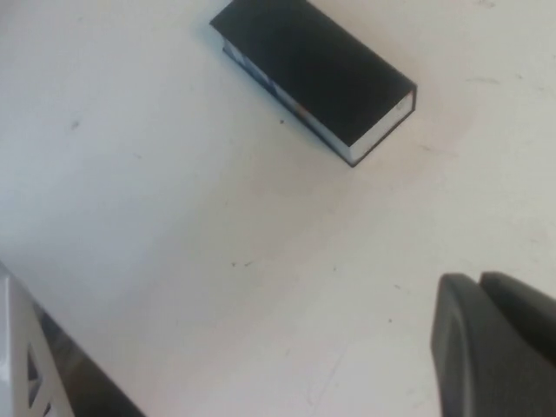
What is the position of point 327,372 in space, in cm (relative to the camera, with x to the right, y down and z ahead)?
(3.4, 10.4, 35.9)

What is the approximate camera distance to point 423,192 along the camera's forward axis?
1.258ft

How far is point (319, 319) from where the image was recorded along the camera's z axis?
14.64 inches

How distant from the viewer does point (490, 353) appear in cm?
8.2

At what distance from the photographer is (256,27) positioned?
0.434 meters

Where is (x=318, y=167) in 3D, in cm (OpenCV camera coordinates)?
(3.3, -4.1, 40.9)

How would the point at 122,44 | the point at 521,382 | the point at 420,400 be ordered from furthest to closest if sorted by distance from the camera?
the point at 122,44 > the point at 420,400 > the point at 521,382

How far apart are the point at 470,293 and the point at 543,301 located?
0.042 ft

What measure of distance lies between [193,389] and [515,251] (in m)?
0.242

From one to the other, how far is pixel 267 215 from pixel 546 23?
260 millimetres

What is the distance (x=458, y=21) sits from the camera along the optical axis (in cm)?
42.3

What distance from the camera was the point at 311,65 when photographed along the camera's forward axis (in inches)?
16.05

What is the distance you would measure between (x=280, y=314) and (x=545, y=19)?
0.994 feet

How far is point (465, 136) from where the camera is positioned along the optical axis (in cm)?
39.0

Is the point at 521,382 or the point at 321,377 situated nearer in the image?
the point at 521,382

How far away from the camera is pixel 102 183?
0.454m

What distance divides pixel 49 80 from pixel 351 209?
0.323 m

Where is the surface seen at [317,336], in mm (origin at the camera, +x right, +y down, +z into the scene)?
(29, 82, 368)

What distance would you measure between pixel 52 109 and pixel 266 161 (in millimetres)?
221

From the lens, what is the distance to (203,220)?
1.373ft

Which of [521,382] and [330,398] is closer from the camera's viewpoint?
[521,382]

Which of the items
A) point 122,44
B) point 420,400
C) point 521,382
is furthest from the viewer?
point 122,44
